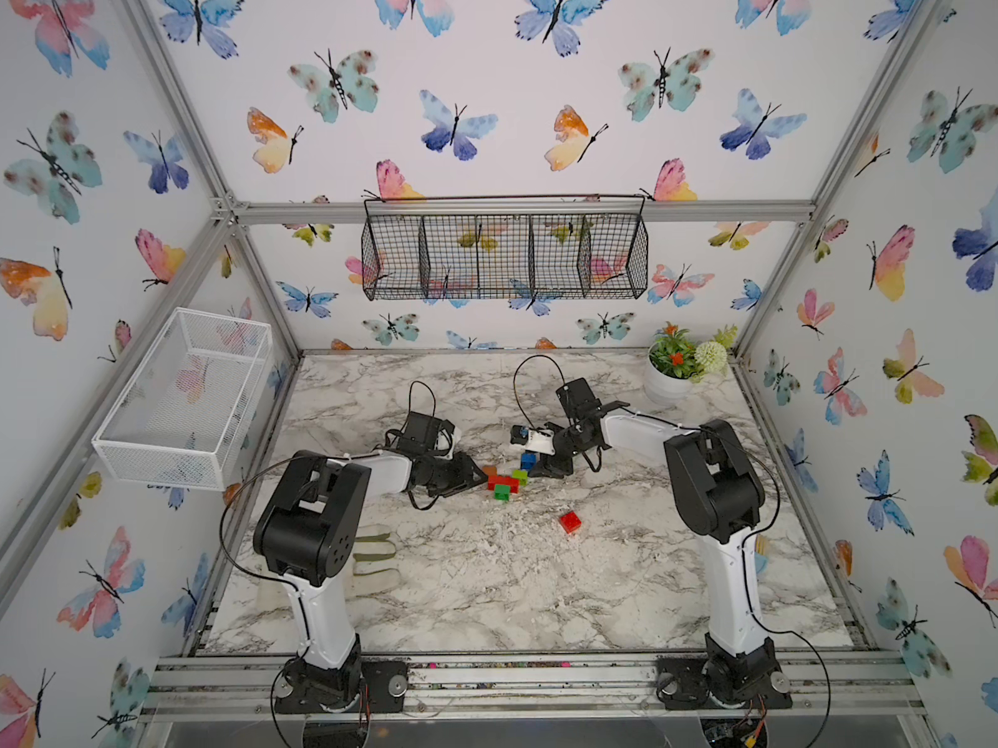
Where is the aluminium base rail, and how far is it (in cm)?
(181, 689), 76.1 cm
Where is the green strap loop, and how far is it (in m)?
(369, 556), 0.890 m
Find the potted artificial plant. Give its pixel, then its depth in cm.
(677, 363), 100.8 cm
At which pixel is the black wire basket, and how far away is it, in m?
(433, 247), 1.002 m
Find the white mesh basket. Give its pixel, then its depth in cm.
(192, 399), 88.0 cm
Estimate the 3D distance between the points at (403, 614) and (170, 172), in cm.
87.2
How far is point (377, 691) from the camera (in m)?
0.746
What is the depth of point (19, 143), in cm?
57.9
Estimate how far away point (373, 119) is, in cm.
84.4
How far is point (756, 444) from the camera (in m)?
1.058
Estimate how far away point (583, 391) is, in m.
0.871
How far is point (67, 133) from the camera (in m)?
0.636
